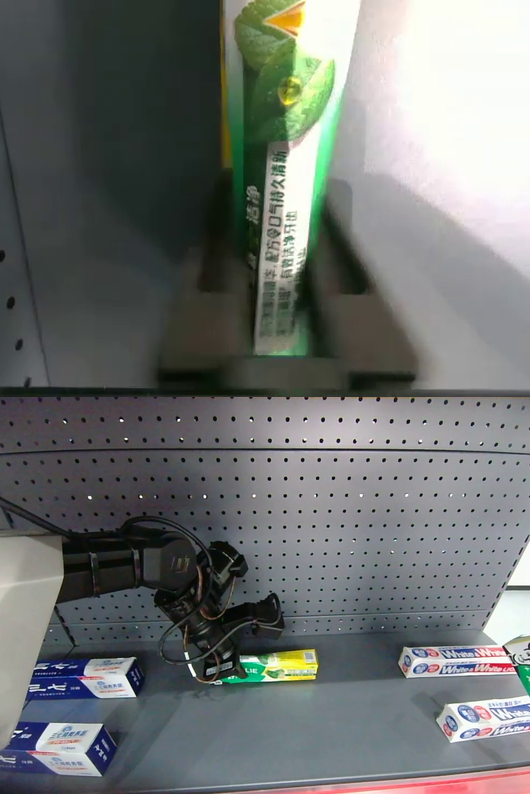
### Tell me how far into the scene the spot at pixel 113,194 sits, measured from the camera. [metres] Reply in plain English.
The distance from the camera to the spot at pixel 113,194 comes out to 0.151 metres.

### Tell me the distance from the viewpoint to the spot at pixel 167,258. [metres] Reply in plain English.
The spot at pixel 167,258 appears at a camera distance of 0.163 metres.

### Guess how far the spot at pixel 108,302 is from the lens. [metres] Reply in plain English.
In this image, the depth of the spot at pixel 108,302 is roughly 0.165 metres.

### Is the spot at pixel 172,271 nearer the camera than the spot at pixel 153,53 is?
no

### In this picture, how far from the camera is the spot at pixel 166,290 (metres)? Reply in plain English.
Relative to the camera, the spot at pixel 166,290 sits at a depth of 0.167 metres.

### So how far away from us is the spot at pixel 126,297 in this picture (metres)? Reply in plain English.
The spot at pixel 126,297 lies at roughly 0.165 metres from the camera.

